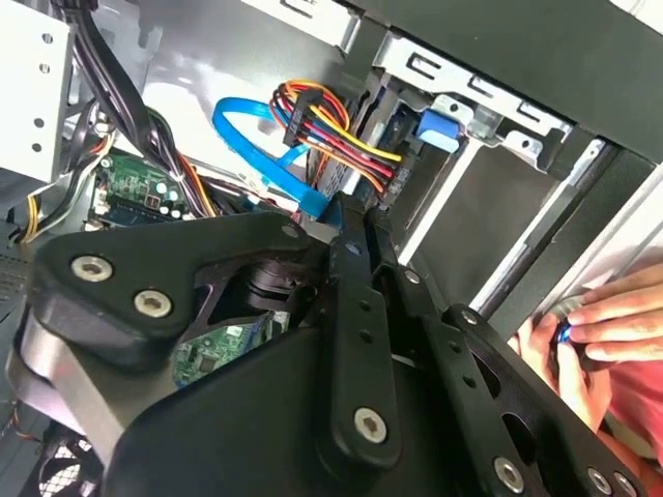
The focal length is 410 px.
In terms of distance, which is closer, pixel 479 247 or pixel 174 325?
pixel 174 325

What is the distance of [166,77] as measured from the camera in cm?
29.4

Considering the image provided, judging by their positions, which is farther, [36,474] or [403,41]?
[36,474]

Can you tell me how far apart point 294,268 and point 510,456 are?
64 millimetres

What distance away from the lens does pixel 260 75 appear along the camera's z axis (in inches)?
11.73

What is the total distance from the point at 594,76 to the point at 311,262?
12.2 centimetres

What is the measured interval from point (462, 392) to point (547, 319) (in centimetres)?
39.7

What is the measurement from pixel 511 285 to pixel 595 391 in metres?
0.34

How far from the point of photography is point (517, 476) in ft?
0.21

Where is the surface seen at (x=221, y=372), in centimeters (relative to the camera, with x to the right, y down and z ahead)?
(-1.8, 2.1, 6.9)

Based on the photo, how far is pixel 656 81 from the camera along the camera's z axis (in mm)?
145

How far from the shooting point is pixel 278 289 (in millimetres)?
110

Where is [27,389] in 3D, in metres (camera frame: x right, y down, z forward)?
(-0.055, 0.026, 0.074)

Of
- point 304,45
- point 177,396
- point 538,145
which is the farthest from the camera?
point 304,45

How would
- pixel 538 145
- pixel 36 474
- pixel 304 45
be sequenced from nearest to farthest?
pixel 538 145
pixel 304 45
pixel 36 474

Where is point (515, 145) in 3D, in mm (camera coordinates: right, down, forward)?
(77, -42, 170)

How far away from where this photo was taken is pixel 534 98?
147 millimetres

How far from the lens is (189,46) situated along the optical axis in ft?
0.93

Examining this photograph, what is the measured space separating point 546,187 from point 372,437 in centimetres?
17.4

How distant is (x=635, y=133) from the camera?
0.15 metres

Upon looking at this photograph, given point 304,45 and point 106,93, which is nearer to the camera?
point 106,93

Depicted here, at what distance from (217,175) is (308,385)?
286 mm

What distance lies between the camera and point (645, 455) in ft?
1.96
